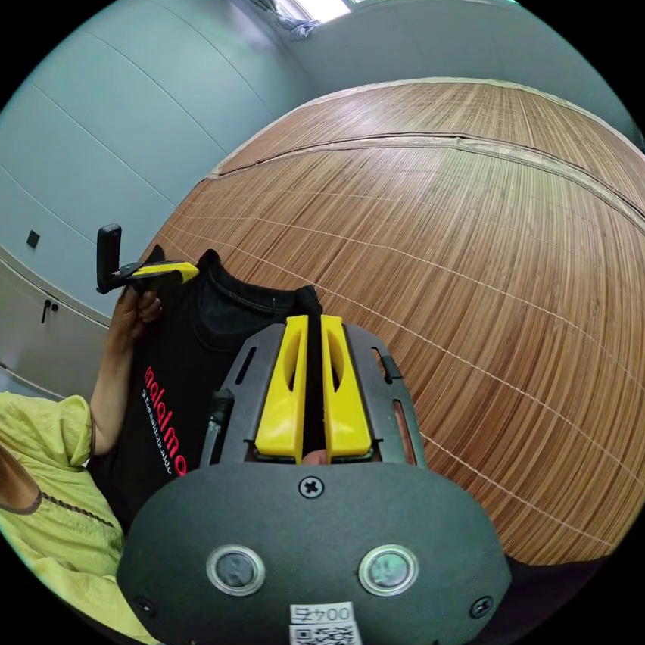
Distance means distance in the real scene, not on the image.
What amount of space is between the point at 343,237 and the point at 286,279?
0.083 metres

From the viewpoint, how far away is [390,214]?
219 millimetres

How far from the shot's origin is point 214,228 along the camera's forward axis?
44.8 cm

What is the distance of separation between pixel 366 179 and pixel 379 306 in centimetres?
21.1

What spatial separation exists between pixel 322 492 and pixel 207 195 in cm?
94.1

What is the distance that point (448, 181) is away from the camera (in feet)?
0.660

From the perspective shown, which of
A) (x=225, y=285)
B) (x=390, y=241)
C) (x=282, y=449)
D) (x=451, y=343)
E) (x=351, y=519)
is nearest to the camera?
(x=351, y=519)

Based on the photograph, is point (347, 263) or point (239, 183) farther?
point (239, 183)

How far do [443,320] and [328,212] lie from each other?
8.16 inches

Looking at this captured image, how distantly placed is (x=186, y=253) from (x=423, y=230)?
550mm

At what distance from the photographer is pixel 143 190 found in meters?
1.051

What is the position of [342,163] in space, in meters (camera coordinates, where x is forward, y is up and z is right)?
(0.316, 0.281, 0.039)

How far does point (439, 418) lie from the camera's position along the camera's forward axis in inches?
4.92

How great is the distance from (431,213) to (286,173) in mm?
347

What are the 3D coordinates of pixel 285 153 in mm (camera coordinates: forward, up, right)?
(475, 467, -95)

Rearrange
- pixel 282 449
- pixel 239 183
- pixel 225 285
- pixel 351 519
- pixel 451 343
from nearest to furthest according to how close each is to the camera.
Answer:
pixel 351 519 < pixel 282 449 < pixel 451 343 < pixel 225 285 < pixel 239 183

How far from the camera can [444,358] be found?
0.140 m

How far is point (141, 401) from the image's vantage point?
0.299 meters

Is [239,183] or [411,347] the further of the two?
[239,183]

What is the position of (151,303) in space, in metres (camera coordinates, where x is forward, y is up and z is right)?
(0.304, 0.037, -0.305)

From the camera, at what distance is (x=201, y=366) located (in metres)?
0.247

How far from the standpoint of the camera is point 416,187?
218 mm

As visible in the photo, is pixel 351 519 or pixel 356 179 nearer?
pixel 351 519
